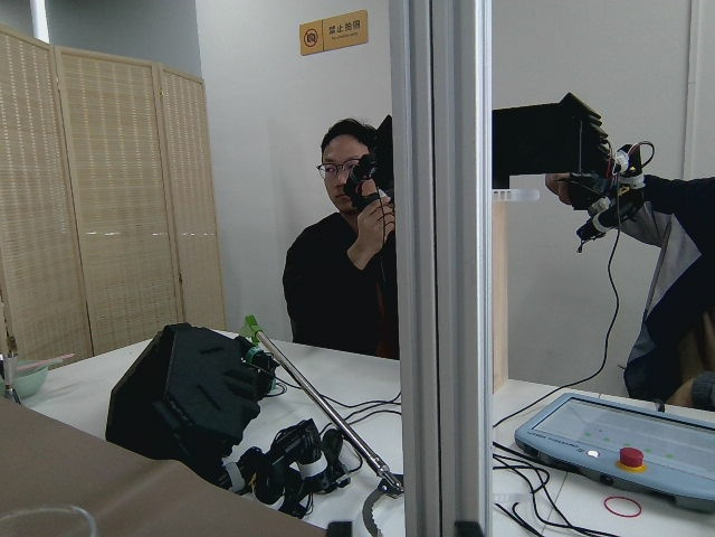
Of the spot at pixel (337, 512) and the spot at pixel (597, 78), which lies nearer to the camera?

the spot at pixel (337, 512)

I'm checking: the spot at pixel (118, 424) further than 50 centimeters from the camera? Write 1 for yes and 0 for no.

1

Depth estimate for the spot at pixel (55, 320), please.

177 centimeters

Which one is closer up, the spot at pixel (298, 293) or the spot at pixel (78, 104)?

the spot at pixel (298, 293)

So how far away from us is the spot at pixel (622, 111) in this picture?

194 centimeters

